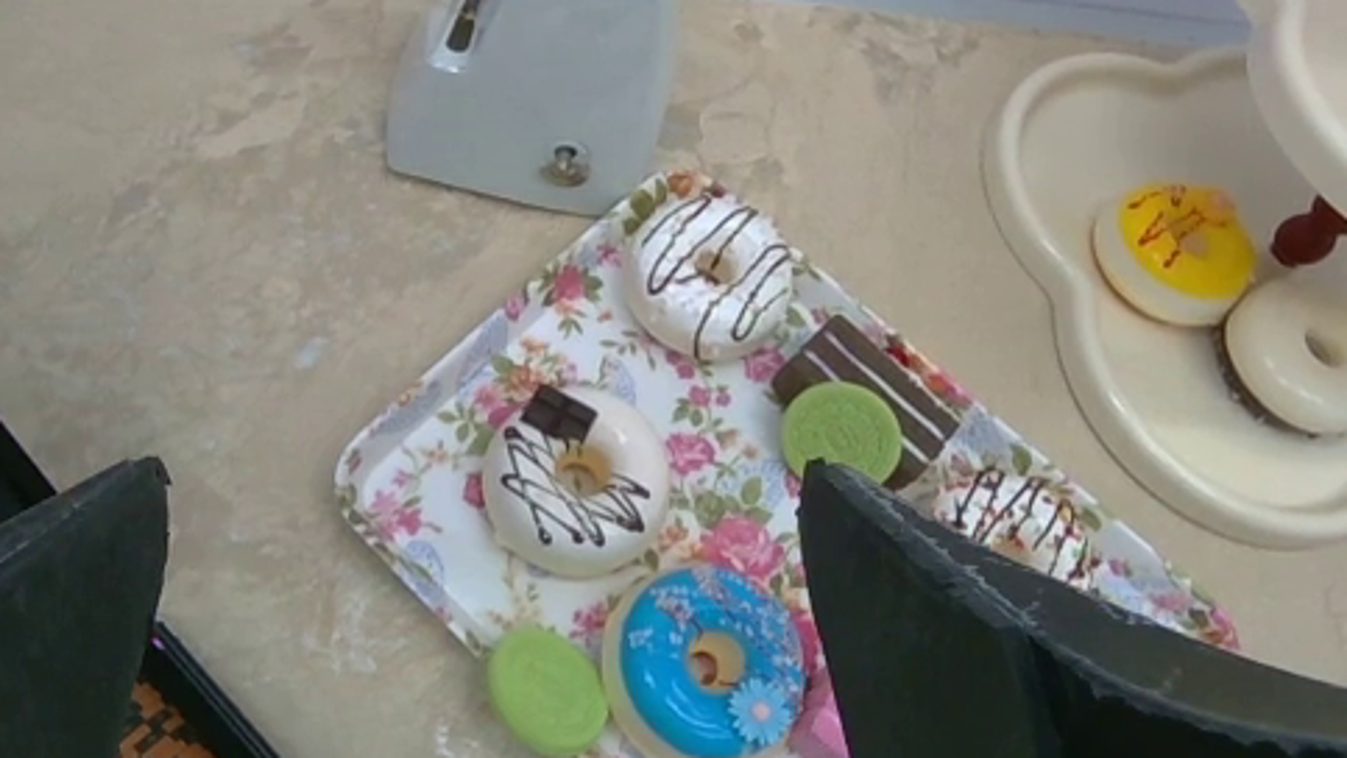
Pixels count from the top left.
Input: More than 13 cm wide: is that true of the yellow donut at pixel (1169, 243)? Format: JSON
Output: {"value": false}
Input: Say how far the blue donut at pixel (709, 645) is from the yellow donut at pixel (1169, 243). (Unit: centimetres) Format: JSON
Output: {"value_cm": 28.3}
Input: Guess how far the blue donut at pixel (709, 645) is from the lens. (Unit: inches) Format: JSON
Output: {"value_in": 14.1}
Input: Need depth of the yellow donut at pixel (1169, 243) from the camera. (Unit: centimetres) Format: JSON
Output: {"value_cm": 47.1}
